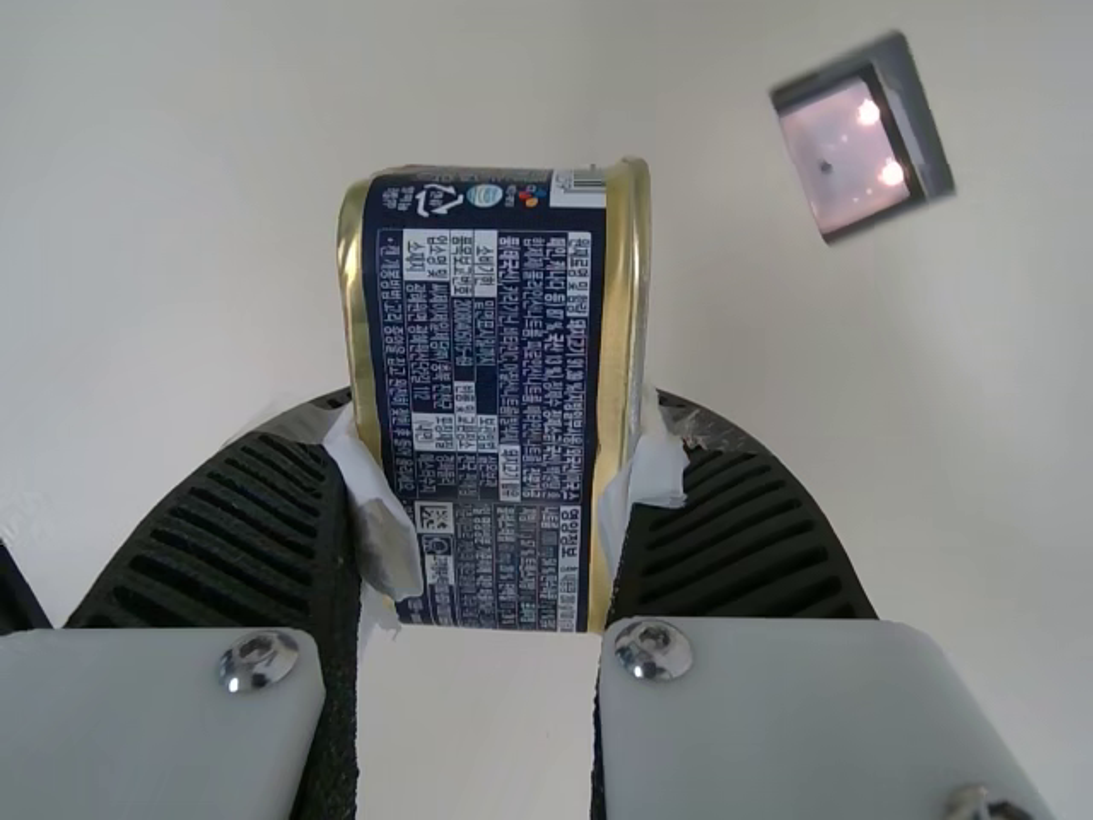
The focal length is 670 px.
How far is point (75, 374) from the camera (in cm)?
26.5
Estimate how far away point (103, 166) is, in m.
0.25
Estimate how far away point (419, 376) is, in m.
0.10
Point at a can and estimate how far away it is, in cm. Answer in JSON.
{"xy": [496, 282], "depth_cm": 9.5}
